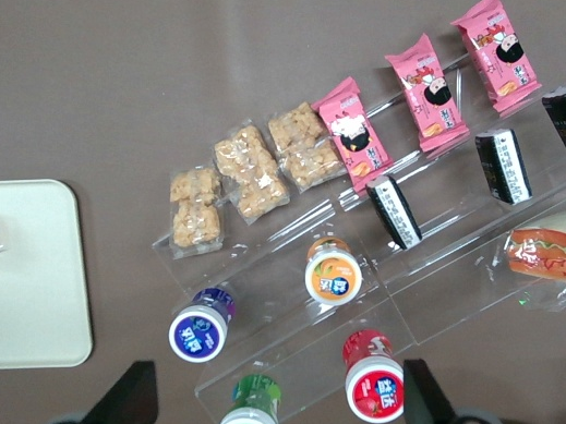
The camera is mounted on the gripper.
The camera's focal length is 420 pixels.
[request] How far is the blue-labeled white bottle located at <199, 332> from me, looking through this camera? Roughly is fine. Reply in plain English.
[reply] Approximately 16 in.
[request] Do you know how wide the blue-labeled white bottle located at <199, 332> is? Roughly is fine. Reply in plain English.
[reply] Probably around 2 in.
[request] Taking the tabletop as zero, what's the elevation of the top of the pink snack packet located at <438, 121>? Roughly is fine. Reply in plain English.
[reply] It reaches 3 in.
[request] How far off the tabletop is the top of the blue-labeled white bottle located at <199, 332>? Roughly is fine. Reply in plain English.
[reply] Its top is 7 in up.
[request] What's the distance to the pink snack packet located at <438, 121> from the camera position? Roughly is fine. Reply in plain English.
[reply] It's roughly 19 in from the lens.
